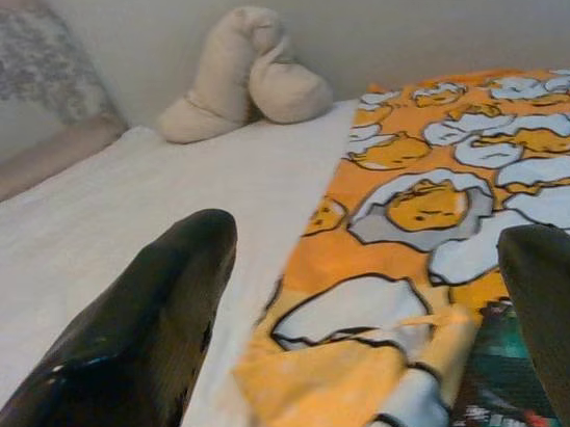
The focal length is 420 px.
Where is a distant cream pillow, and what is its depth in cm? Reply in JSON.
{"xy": [244, 71], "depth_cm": 106.1}
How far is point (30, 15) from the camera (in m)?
1.152
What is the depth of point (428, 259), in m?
0.440
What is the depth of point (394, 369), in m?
0.295
